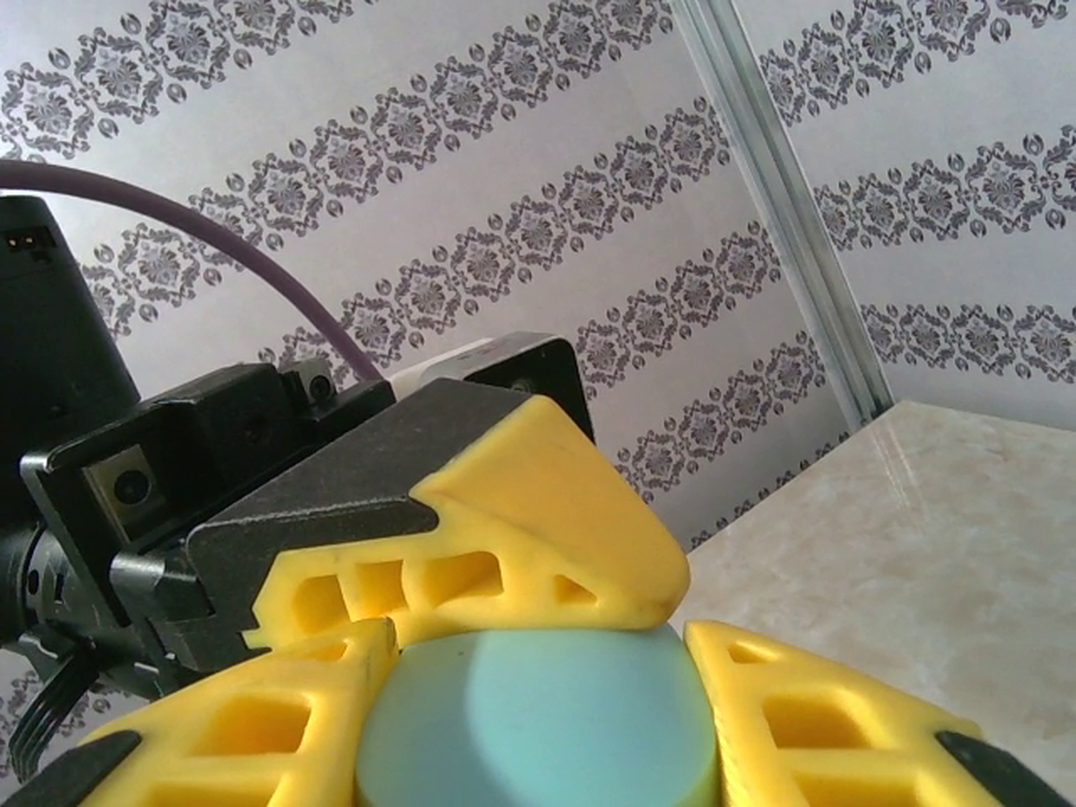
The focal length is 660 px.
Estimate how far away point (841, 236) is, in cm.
66.4
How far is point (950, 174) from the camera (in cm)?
51.9
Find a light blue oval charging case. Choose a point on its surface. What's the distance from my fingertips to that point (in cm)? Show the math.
Where the fingertips would meet: pixel (542, 660), depth: about 9.3 cm
Light blue oval charging case: pixel (538, 715), depth: about 7.2 cm
Forward = object depth - fingertip depth = 7.2 - 9.3 = -2.1 cm
Right of the fingertips: about -0.1 cm
Down from the fingertips: about -0.2 cm
Distance = sqrt(forward^2 + right^2 + down^2) = sqrt((-2.1)^2 + (-0.1)^2 + (-0.2)^2) = 2.1 cm
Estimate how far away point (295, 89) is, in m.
0.56
